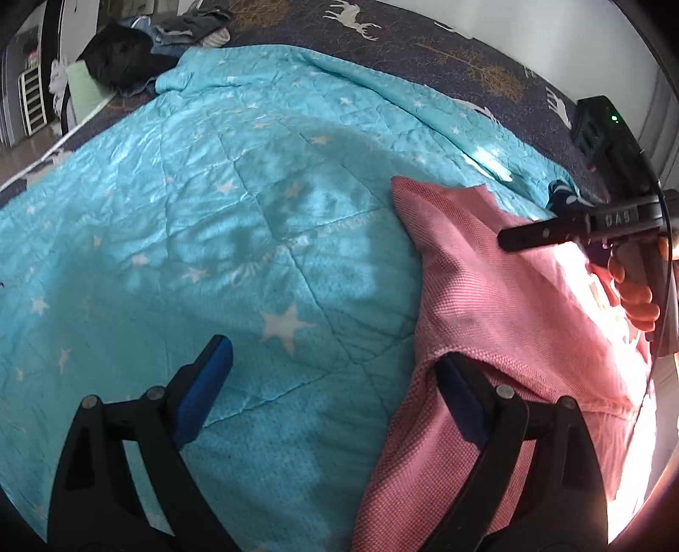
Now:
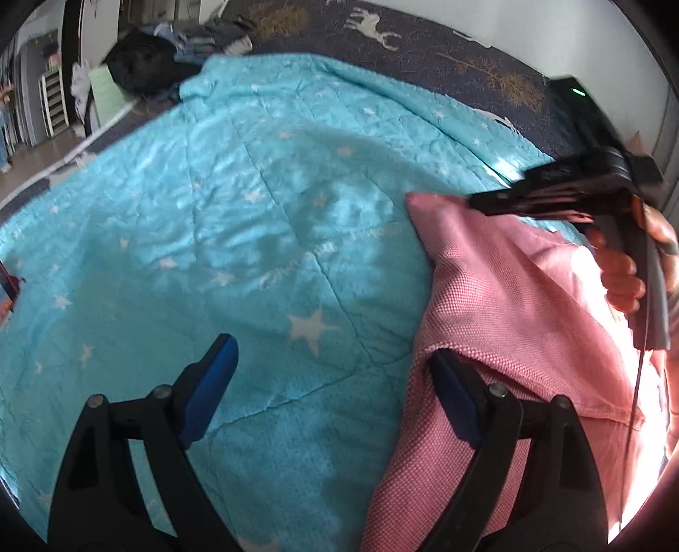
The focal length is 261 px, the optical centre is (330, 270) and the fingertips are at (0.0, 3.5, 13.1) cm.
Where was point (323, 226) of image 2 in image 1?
[297, 218]
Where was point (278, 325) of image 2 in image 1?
[251, 323]
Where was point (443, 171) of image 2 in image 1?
[421, 160]
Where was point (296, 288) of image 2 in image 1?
[269, 283]
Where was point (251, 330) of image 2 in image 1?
[224, 328]
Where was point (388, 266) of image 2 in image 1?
[366, 259]
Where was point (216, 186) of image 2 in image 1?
[189, 178]
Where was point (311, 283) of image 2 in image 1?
[284, 278]
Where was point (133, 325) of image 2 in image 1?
[106, 326]
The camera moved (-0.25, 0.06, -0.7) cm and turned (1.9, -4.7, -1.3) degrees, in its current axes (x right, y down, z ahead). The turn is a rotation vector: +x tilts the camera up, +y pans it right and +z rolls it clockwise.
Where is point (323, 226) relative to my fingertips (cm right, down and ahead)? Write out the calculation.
Same point in image 1: (297, 218)
Lens distortion: small
Corrected for the turn = (297, 218) rotated by (-1.9, 4.7, 1.3) degrees = (320, 227)
Parallax in x = 320 - 323 = -3 px, too small to triangulate
Depth ≈ 19.7 cm
Right of the camera = (x - centre x) · depth / focal length = (323 - 330) · 19.7 / 261 = -0.5 cm
Down from the camera = (y - centre y) · depth / focal length = (226 - 270) · 19.7 / 261 = -3.3 cm
Offset = (right, down, depth) - fingertips = (-0.5, -3.3, 19.7) - (0.0, 3.5, 13.1) = (-0.5, -6.8, 6.6) cm
Between the fingers? no
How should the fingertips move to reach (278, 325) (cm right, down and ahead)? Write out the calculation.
Same point in image 1: (251, 323)
Lens distortion: small
Corrected for the turn = (251, 323) rotated by (-1.9, 4.7, 1.3) degrees = (272, 329)
Parallax in x = 272 - 278 = -6 px, too small to triangulate
Depth ≈ 13.8 cm
Right of the camera = (x - centre x) · depth / focal length = (278 - 330) · 13.8 / 261 = -2.7 cm
Down from the camera = (y - centre y) · depth / focal length = (325 - 270) · 13.8 / 261 = 2.9 cm
Offset = (right, down, depth) - fingertips = (-2.7, 2.9, 13.8) - (0.0, 3.5, 13.1) = (-2.7, -0.6, 0.7) cm
Between the fingers? maybe
